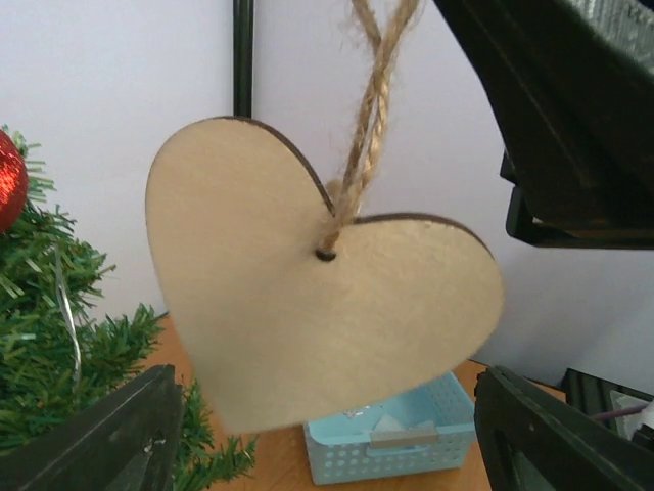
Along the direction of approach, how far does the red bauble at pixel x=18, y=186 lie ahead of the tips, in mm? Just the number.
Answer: 52
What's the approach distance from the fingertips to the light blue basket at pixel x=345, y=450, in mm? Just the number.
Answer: 232
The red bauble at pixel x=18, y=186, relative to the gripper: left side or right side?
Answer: left
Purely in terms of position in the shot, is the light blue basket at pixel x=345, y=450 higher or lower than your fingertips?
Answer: lower
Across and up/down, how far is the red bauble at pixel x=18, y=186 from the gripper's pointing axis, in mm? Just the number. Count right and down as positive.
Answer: [-101, -35]
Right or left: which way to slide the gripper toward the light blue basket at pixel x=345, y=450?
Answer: right
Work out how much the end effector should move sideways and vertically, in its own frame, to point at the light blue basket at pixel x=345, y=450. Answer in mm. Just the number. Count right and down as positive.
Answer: [20, 315]
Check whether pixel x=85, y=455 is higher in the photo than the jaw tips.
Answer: no
